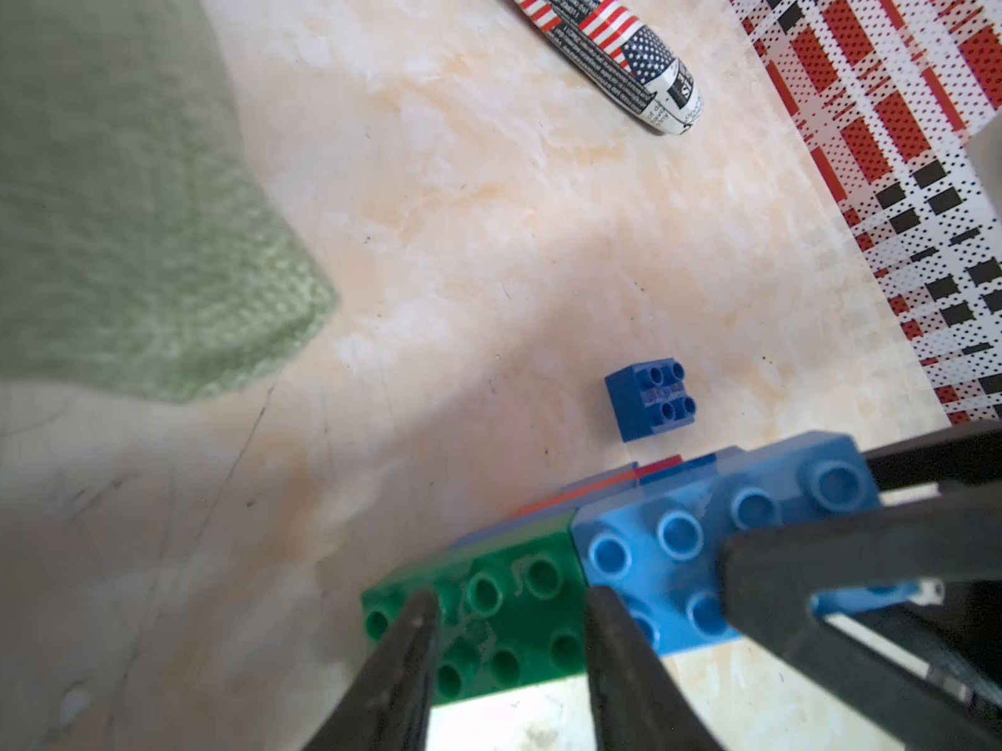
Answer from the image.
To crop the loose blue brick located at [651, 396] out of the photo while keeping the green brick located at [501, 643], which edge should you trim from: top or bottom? top
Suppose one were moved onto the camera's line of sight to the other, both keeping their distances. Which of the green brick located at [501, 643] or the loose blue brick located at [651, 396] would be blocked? the loose blue brick
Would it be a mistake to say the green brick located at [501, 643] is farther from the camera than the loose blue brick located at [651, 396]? yes
